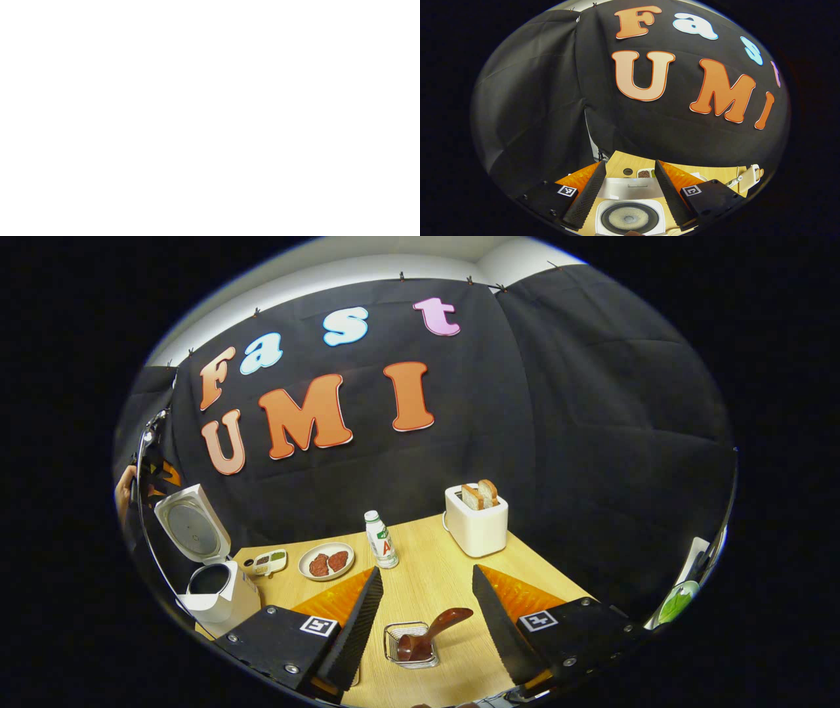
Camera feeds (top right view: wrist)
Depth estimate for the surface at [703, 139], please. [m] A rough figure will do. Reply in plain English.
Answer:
Along the camera's viewing axis, the surface at [703, 139] is 0.48 m out.
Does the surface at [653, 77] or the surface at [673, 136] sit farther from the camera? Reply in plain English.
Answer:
Comparing the surface at [673, 136] and the surface at [653, 77], the more distant object is the surface at [673, 136].
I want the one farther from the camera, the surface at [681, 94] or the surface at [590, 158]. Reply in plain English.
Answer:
In terms of distance to the camera, between the surface at [681, 94] and the surface at [590, 158] the larger belongs to the surface at [590, 158].
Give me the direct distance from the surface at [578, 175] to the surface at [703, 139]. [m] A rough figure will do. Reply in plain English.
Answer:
Measured point to point, the surface at [578, 175] and the surface at [703, 139] are 0.60 m apart.
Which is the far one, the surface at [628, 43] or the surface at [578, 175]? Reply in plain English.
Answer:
Between the surface at [578, 175] and the surface at [628, 43], the one that lies farther from the camera is the surface at [628, 43].
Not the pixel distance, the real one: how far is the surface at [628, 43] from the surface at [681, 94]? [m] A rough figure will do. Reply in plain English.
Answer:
The surface at [681, 94] lies at a distance from the surface at [628, 43] of about 0.40 m.
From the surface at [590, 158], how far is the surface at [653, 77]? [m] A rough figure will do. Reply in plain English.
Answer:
The vector from the surface at [590, 158] to the surface at [653, 77] has a length of 1.05 m.
